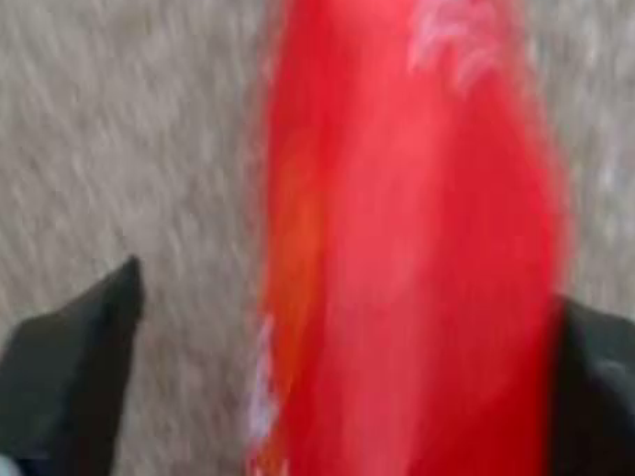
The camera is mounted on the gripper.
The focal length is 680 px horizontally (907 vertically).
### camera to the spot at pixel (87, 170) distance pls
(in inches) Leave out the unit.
5.5

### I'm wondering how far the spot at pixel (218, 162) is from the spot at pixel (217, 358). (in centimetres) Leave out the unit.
3.1

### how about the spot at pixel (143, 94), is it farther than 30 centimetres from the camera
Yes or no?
no

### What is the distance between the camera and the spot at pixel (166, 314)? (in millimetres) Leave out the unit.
135

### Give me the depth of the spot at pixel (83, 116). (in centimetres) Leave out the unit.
14.2

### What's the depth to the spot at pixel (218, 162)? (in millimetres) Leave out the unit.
143

